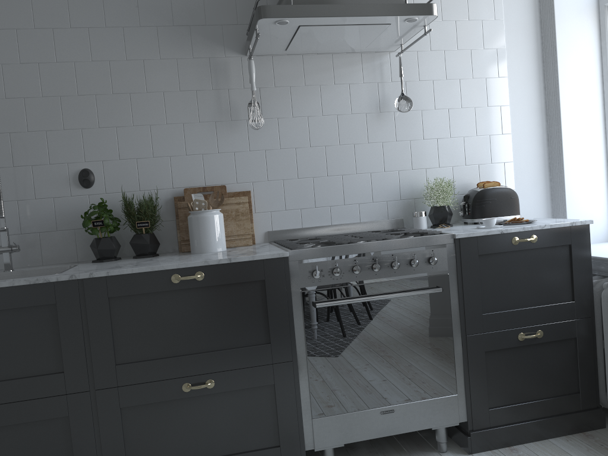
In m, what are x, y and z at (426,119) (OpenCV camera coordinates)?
(0.70, -0.62, 3.02)

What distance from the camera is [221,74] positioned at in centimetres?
278

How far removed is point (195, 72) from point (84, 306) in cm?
134

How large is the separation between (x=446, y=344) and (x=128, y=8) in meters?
2.28

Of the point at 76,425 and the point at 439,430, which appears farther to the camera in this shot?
the point at 439,430

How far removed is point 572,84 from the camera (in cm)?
310

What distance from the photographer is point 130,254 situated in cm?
272

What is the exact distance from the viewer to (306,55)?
2866 mm

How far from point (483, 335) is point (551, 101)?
1.56 m

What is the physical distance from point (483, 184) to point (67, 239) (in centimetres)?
222

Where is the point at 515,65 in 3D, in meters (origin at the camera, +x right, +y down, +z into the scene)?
(1.25, -0.97, 3.12)

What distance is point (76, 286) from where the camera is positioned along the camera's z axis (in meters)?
2.09

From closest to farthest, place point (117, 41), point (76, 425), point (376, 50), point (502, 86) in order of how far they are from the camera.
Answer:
point (76, 425) < point (117, 41) < point (376, 50) < point (502, 86)

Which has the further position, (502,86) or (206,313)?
(502,86)

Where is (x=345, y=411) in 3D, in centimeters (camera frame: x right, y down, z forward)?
(19, 81, 234)

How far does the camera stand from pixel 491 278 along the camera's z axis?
97.1 inches

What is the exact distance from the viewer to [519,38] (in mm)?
3122

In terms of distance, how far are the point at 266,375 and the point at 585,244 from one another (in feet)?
5.39

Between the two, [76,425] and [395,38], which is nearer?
[76,425]

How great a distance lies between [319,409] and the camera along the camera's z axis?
232 cm

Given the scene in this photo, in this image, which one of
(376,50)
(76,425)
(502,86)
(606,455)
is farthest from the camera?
(502,86)

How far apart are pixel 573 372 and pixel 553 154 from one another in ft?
4.28

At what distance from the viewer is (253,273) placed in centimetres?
223
